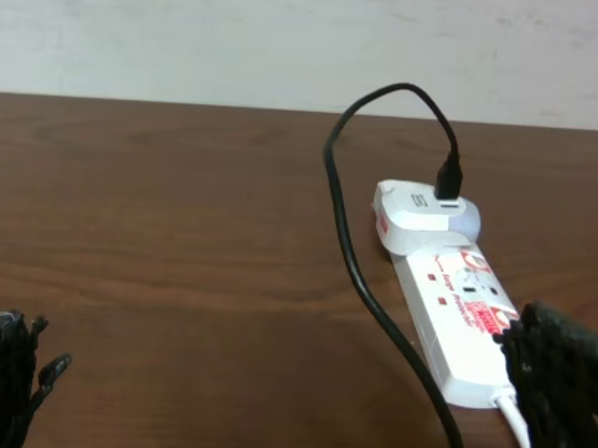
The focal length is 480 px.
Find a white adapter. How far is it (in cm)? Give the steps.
Position in the image: (462, 307)
Edges: (413, 182), (498, 406)
Apparent span = √((498 − 413)² + (406 − 182)²) = 240 px
True span ≈ 16.0 cm
Distance = focal length × true span ÷ apparent span = 480 × 16.0 ÷ 240 = 32.0 cm
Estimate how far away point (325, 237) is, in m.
0.403
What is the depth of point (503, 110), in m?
0.630
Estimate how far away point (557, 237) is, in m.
0.426
